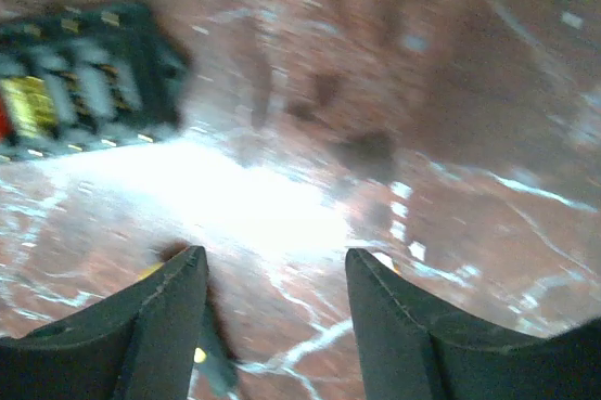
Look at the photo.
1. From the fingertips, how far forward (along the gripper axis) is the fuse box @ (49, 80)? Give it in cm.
The approach depth from the fingertips to the fuse box @ (49, 80) is about 4.2 cm.
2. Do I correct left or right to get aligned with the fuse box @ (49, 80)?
Aligning the TCP with the fuse box @ (49, 80) requires a shift to the left.
